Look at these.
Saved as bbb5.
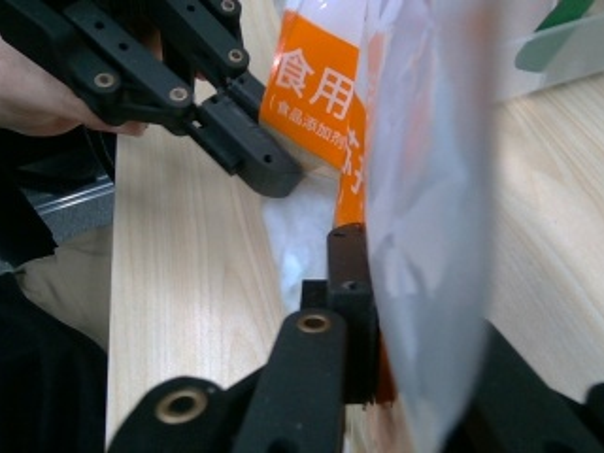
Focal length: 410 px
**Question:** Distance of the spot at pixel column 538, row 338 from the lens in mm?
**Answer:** Roughly 174 mm

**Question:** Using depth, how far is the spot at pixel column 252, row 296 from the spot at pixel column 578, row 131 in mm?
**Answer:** Roughly 212 mm

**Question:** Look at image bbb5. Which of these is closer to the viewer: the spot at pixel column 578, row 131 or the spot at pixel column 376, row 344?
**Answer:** The spot at pixel column 376, row 344

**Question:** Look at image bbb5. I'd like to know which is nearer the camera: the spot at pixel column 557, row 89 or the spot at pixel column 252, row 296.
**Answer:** The spot at pixel column 252, row 296

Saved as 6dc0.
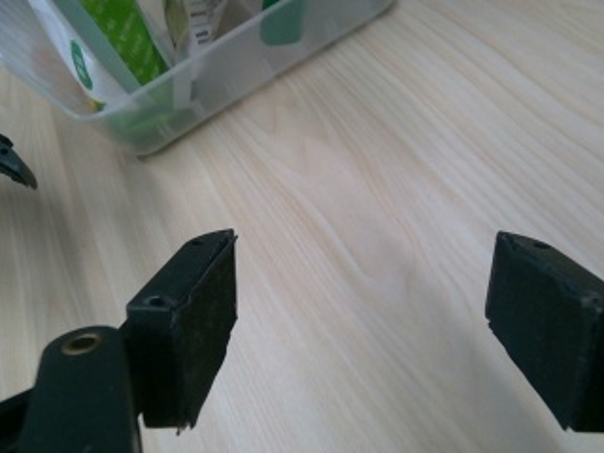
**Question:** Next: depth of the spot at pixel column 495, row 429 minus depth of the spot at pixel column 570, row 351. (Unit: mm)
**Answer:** Roughly 84 mm

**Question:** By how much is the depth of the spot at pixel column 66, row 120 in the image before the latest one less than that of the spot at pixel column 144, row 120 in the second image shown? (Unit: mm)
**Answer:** 33 mm

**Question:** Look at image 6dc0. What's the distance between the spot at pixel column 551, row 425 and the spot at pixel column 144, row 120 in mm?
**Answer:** Roughly 252 mm

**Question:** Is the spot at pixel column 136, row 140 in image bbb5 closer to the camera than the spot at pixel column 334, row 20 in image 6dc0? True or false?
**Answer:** False

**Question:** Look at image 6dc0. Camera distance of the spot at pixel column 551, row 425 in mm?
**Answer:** Roughly 148 mm

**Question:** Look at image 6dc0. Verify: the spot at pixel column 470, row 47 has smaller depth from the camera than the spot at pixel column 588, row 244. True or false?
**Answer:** False

